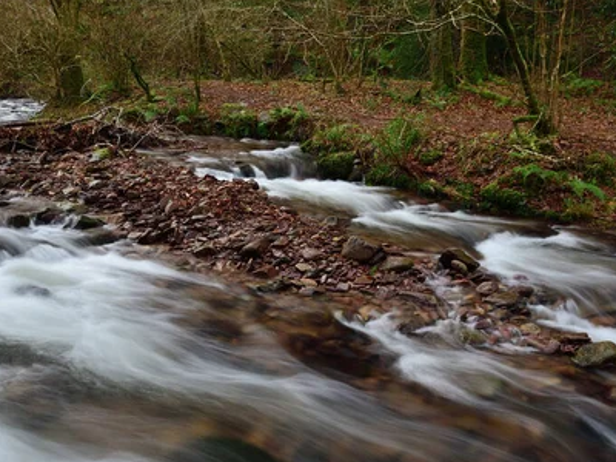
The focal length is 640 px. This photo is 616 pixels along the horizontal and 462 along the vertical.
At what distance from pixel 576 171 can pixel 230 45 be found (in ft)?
43.2

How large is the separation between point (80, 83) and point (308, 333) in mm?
11162

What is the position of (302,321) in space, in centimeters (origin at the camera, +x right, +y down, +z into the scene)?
(-5, 74, 529)

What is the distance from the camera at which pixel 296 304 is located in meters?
5.55

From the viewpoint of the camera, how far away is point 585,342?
5.19m

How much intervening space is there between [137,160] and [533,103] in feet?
20.3

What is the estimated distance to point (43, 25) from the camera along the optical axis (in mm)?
14480

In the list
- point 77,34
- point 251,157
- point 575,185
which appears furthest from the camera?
point 77,34

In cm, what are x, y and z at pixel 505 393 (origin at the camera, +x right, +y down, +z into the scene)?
(135, 111, 454)

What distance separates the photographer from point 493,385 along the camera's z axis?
4614 mm

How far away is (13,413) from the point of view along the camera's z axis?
3.85 metres

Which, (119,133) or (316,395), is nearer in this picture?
(316,395)

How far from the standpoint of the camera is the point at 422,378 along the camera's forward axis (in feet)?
15.4

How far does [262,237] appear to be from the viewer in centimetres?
664

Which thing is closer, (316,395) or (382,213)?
(316,395)

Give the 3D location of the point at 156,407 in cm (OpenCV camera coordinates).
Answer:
(-102, 118, 424)

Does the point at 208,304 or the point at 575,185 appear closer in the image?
the point at 208,304

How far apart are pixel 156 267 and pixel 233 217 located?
1281 mm

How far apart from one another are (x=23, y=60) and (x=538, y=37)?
12366 mm

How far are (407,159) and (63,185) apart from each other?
517 centimetres

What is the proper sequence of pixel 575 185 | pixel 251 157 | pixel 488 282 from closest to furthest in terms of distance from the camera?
pixel 488 282, pixel 575 185, pixel 251 157

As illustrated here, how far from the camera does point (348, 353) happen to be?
4930 millimetres

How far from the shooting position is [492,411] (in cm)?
437
